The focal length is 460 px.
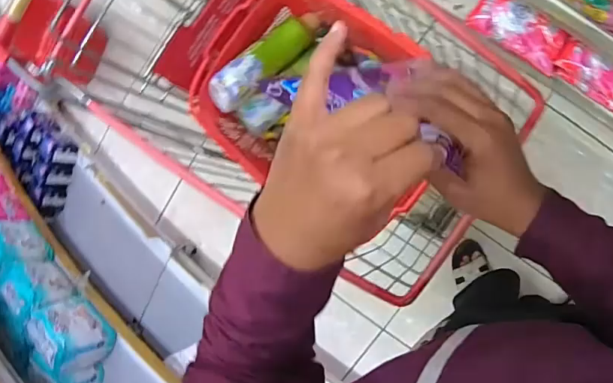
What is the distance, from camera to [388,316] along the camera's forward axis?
134.8 cm

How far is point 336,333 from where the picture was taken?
4.417ft

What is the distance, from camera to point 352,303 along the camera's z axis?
1.301 meters

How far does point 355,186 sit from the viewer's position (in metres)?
0.217

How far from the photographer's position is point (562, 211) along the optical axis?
308mm

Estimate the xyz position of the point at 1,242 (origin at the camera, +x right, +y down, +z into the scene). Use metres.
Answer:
(-0.755, 0.146, 0.943)

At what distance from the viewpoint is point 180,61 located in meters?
0.728

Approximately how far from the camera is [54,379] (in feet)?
2.895

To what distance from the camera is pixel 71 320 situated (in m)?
0.915

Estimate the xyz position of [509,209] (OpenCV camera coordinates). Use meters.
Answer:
(0.136, 0.014, 0.291)

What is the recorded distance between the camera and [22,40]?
1186 mm
